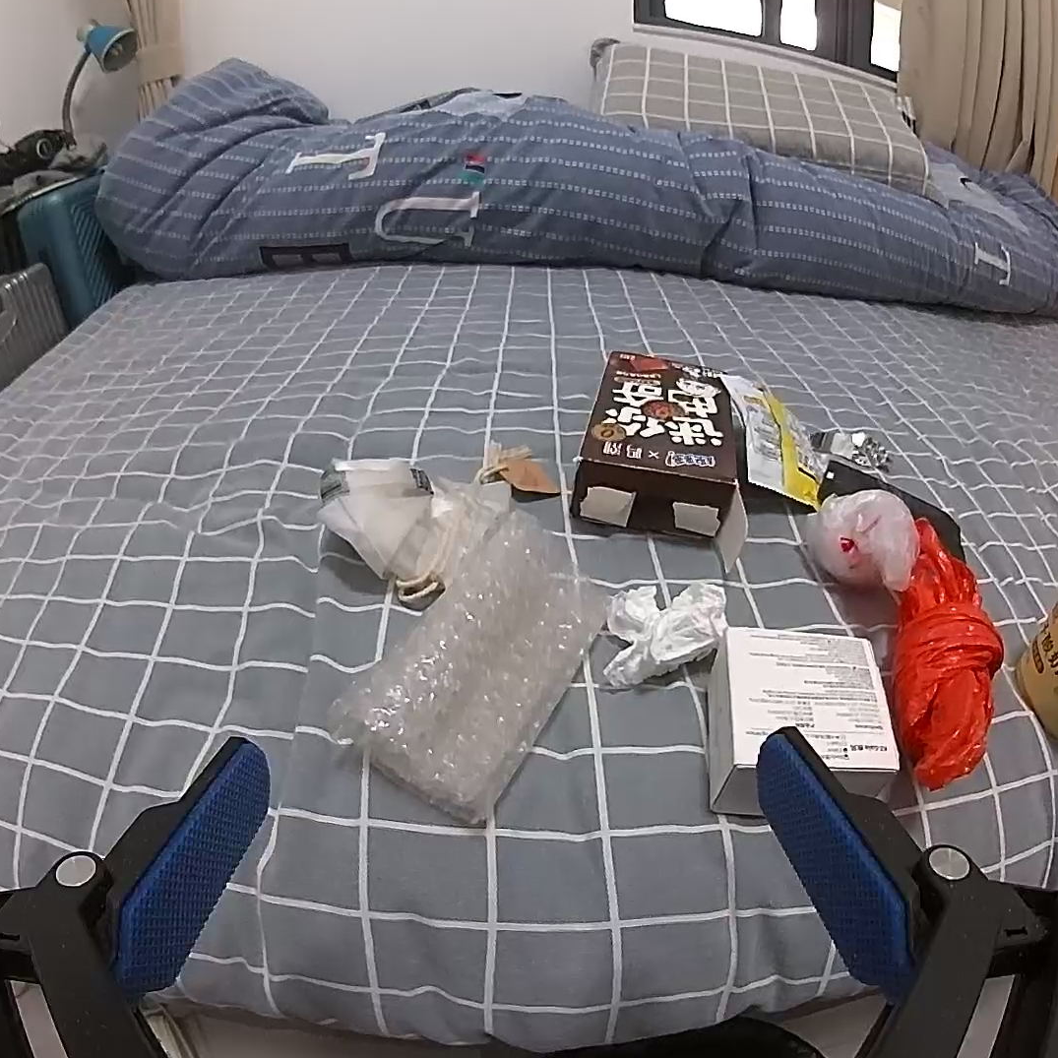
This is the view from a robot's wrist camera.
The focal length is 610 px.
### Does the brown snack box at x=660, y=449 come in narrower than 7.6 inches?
yes

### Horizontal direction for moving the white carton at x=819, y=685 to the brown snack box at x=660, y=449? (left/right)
left

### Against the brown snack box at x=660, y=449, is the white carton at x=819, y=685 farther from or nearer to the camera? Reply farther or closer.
closer

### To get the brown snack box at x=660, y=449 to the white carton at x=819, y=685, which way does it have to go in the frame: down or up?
down

